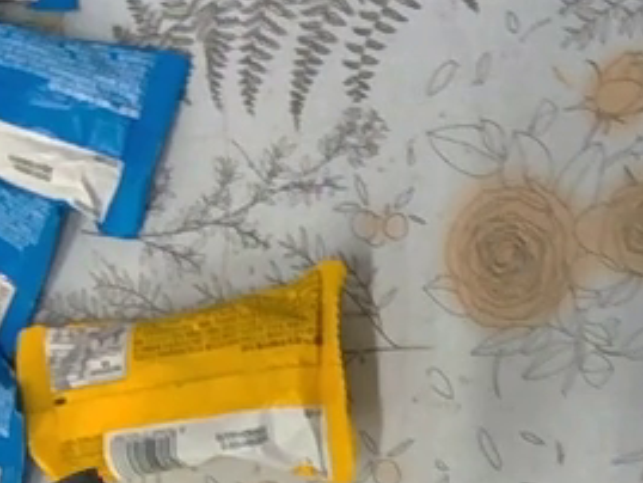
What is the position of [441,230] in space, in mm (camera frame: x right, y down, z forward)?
(36, -3, 310)

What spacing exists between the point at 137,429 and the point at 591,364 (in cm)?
14.2

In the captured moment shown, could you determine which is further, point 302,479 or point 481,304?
point 302,479

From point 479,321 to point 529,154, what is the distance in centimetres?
5.0

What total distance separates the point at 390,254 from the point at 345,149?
0.120 feet

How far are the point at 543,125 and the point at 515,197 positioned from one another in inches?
0.86

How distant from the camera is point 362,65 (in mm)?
327

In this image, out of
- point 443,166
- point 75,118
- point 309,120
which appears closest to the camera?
point 443,166

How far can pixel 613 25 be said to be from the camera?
0.289 metres

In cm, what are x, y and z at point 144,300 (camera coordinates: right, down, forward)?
(-6.0, 2.1, 36.2)

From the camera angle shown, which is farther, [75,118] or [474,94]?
[75,118]

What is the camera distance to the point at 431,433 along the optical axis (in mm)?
306

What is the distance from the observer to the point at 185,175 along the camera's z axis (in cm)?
35.6

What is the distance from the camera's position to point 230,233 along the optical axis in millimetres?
346

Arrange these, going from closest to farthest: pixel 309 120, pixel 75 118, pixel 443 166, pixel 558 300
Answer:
pixel 558 300 < pixel 443 166 < pixel 309 120 < pixel 75 118

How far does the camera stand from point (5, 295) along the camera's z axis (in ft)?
1.265

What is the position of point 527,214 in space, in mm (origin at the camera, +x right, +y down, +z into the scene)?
(60, -8, 297)

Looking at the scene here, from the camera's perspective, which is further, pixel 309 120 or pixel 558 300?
pixel 309 120

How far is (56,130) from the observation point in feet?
1.182

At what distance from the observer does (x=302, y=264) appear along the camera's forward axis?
333 millimetres

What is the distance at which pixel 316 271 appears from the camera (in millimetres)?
312

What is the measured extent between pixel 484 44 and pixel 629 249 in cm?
7.5

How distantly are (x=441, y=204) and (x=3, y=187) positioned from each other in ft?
0.529
